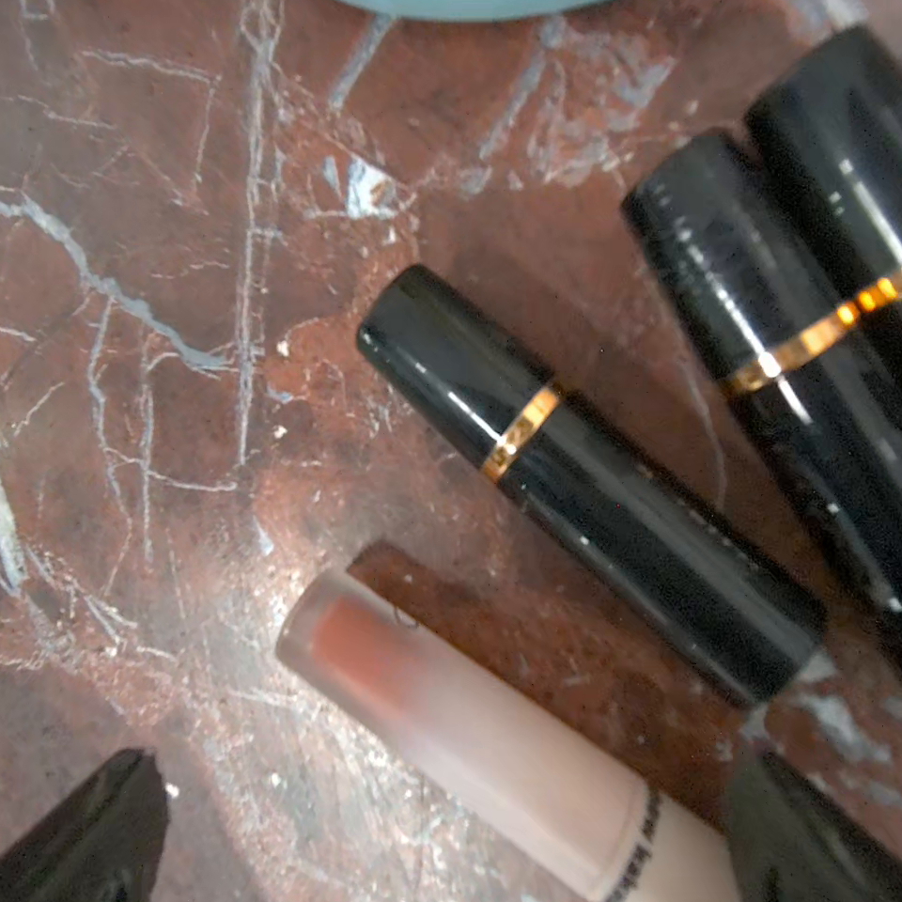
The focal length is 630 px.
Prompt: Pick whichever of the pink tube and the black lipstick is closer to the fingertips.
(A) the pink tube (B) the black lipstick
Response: A

